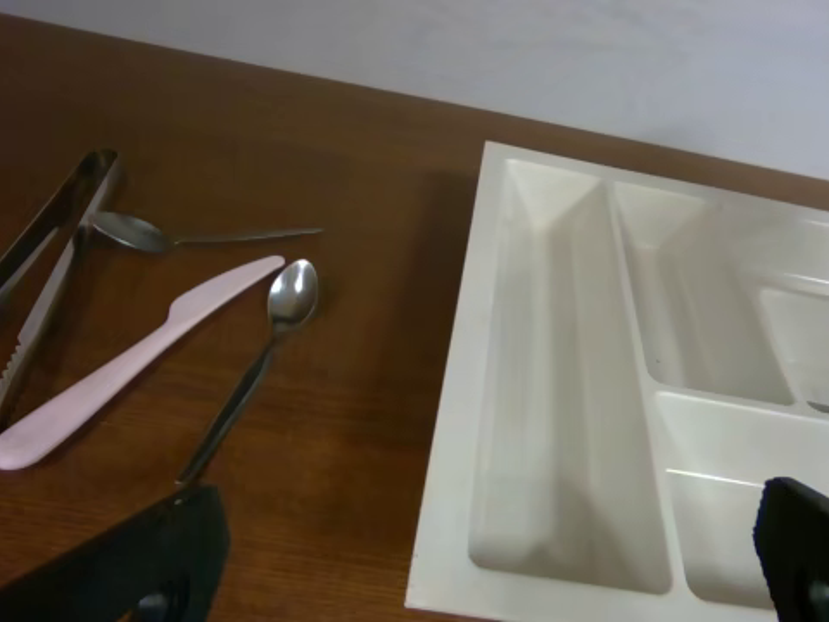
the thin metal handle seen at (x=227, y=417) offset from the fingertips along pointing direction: 0.14 metres
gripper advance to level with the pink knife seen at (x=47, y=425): 0.12 metres
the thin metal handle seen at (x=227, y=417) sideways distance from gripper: 0.13 metres left
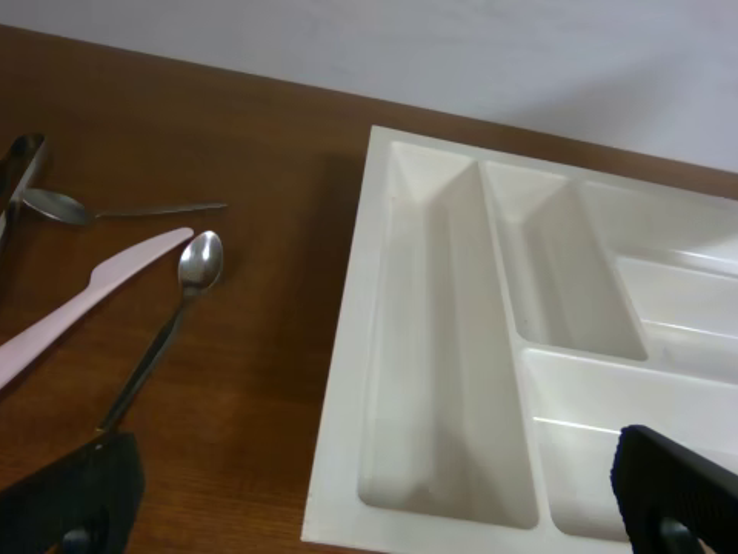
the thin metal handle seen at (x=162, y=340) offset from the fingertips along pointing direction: 0.16 metres
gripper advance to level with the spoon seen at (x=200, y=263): 0.21 metres
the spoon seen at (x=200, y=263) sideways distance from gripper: 0.11 metres left
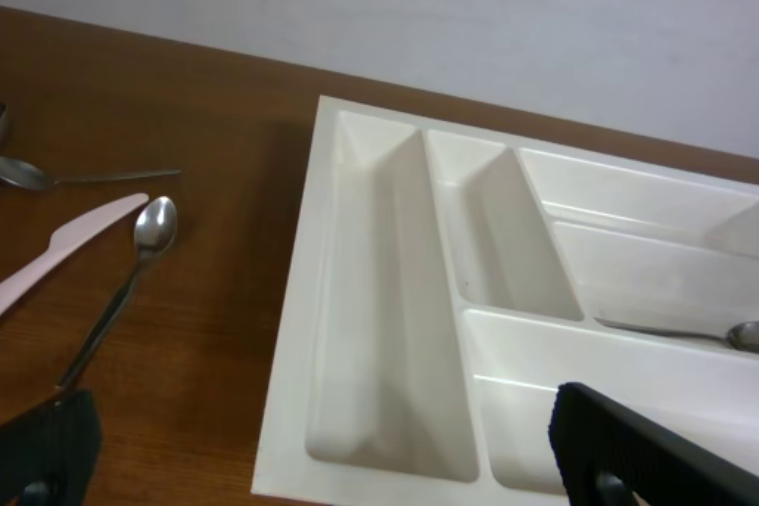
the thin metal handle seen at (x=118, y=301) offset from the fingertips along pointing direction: 0.16 metres
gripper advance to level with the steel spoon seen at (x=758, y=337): 0.21 metres
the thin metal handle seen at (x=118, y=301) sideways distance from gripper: 0.12 metres left
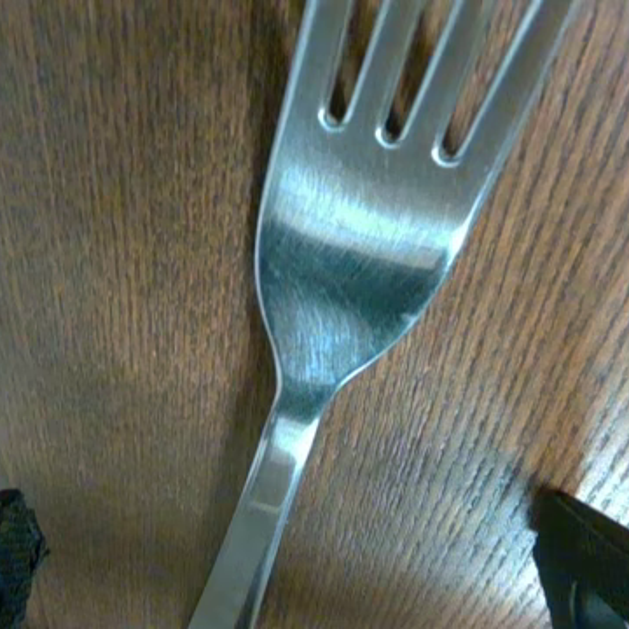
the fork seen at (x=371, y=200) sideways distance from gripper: 0.01 metres right
